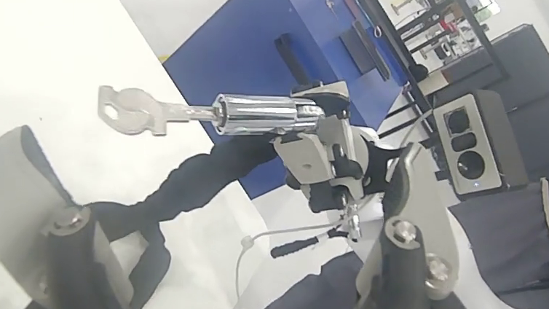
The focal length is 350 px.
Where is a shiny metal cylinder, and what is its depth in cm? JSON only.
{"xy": [242, 116], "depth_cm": 15.0}
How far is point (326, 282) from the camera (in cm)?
81.2
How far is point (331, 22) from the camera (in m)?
0.882
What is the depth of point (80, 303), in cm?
7.0
